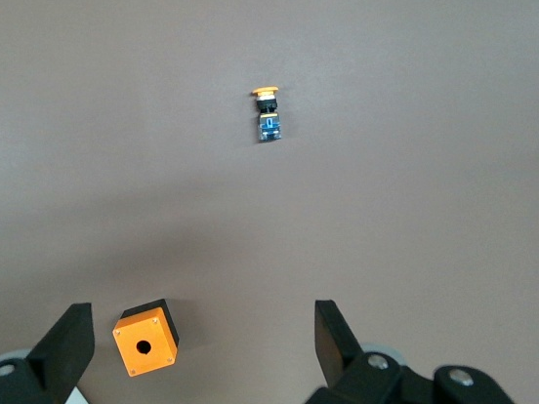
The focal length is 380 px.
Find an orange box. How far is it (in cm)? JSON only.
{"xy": [145, 333], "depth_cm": 55.0}
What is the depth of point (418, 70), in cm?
57.0
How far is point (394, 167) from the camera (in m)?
0.586
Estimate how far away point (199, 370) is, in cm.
62.1
